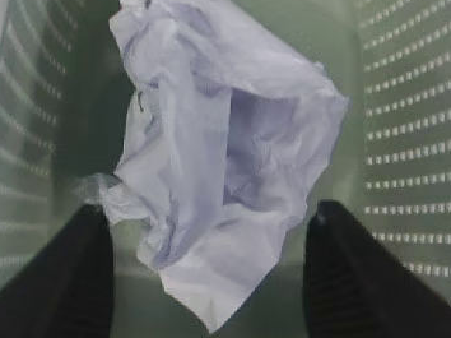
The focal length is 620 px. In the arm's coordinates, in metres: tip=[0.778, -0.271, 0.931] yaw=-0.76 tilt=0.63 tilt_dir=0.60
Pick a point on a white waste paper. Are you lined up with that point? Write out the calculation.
White waste paper: at (233, 120)
Going straight down, the gripper lands at: (164, 216)
Gap right in the picture ≈ 0.024 m
Gap up in the picture ≈ 0.031 m
Picture right, in the arm's axes = (cos(yaw), sin(yaw)) = (cos(-0.76), sin(-0.76)) = (0.725, -0.689)
Picture up, in the arm's axes = (-sin(yaw), cos(yaw)) = (0.689, 0.725)
Move = gap right × picture right + gap up × picture up = 0.024 × (0.725, -0.689) + 0.031 × (0.689, 0.725) = (0.039, 0.006) m
New position = tip + move = (0.778, -0.271) + (0.039, 0.006) = (0.817, -0.265) m
Distance to move = √(0.039² + 0.006²) = 0.039 m
Lined up (within 0.02 m)? 0.039 ≥ 0.02, so no
